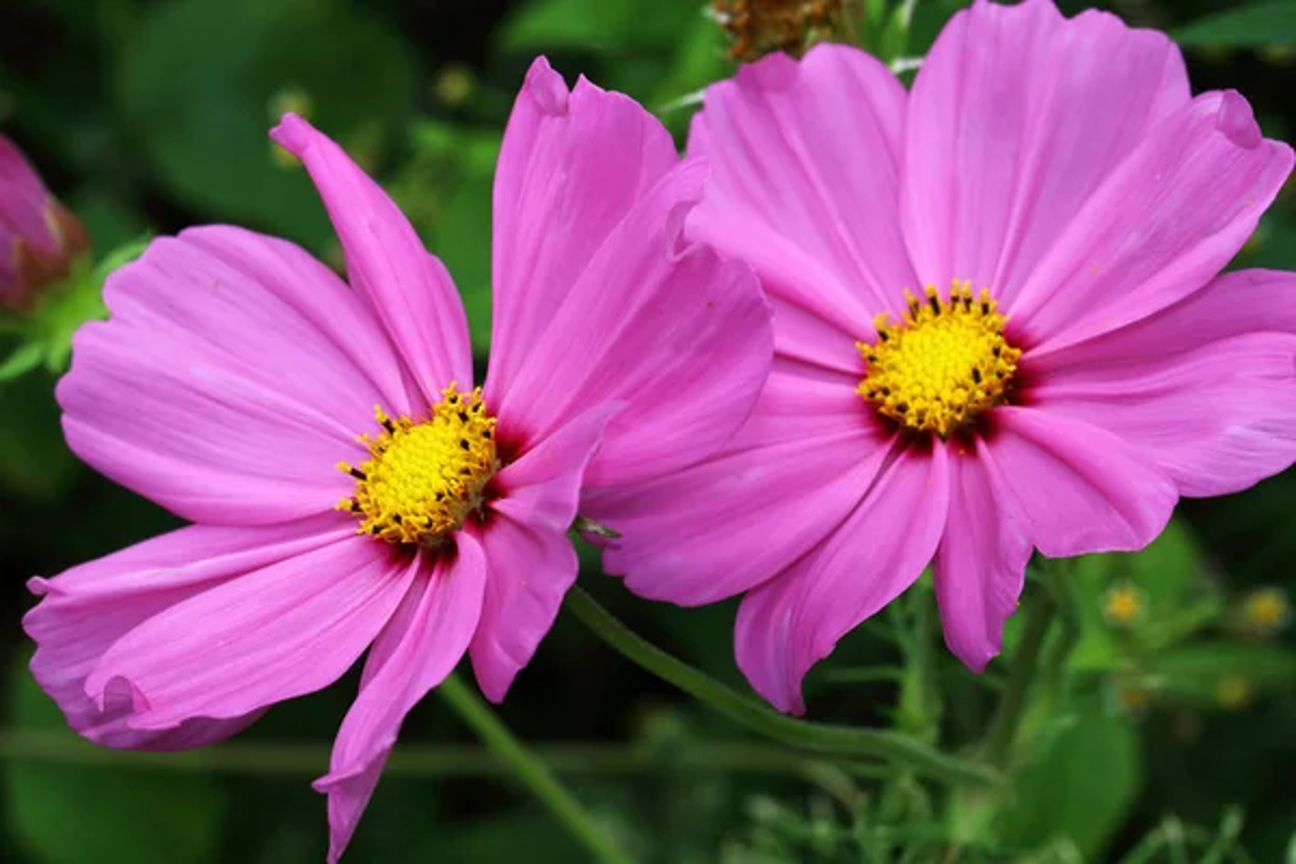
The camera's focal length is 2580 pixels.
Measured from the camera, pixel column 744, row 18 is eleven inches away.
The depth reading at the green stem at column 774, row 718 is ten inches.
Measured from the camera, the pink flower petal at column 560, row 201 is ten inches away.
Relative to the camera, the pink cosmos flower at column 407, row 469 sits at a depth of ten inches.
